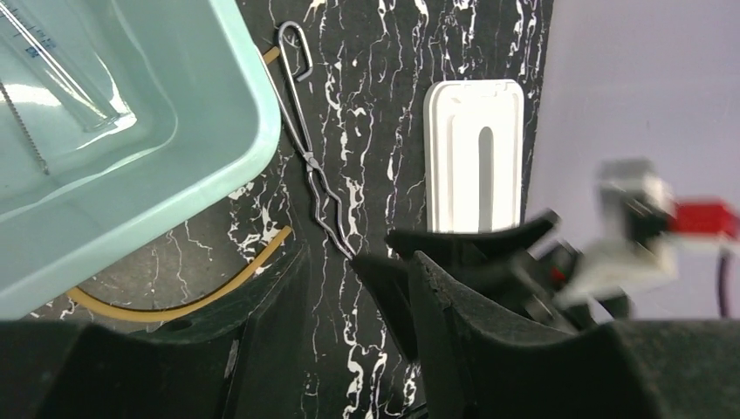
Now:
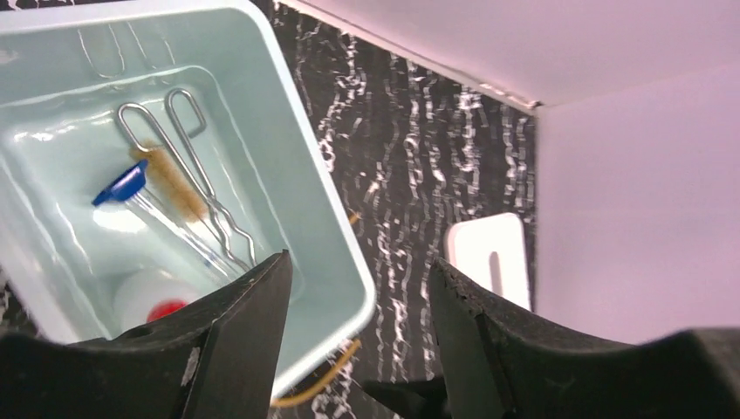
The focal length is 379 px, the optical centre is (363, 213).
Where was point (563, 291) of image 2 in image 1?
[561, 186]
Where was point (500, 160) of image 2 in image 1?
[507, 4]
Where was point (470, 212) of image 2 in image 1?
[461, 70]
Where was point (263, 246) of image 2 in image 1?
[99, 55]
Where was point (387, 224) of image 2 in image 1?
[339, 65]
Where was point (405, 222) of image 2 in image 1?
[368, 66]
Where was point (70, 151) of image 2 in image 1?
out of view
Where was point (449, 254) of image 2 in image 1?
[429, 123]
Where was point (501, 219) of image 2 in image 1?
[499, 88]
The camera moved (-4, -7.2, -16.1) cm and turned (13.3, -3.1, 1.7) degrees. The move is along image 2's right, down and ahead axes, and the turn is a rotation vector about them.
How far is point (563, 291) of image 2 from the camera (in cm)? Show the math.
Same point in image 1: (561, 186)
Lens distortion: small
Without the rotation = (561, 186) rotated by (-13.3, 3.1, -1.7) degrees = (590, 269)
Disparity in x = 590 - 563 = 27 px
Pixels from centre = 590 - 363 = 227 px
Depth = (focal length * move right - pixels from centre * move ahead) / disparity = (379 * (-4) - 227 * (-16.1)) / 27 = (-1516 - (-3654.7)) / 27 = 2138.7 / 27 = 79.2 cm
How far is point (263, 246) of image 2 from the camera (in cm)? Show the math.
Same point in image 1: (99, 55)
Lens distortion: small
Without the rotation = (99, 55) rotated by (-13.3, 3.1, -1.7) degrees = (140, 161)
Disparity in x = 140 - 263 = -123 px
Pixels from centre = 140 - 363 = -223 px
Depth = (focal length * move right - pixels from centre * move ahead) / disparity = (379 * (-4) - (-223) * (-16.1)) / (-123) = (-1516 - 3590.3) / (-123) = -5106.3 / (-123) = 41.5 cm
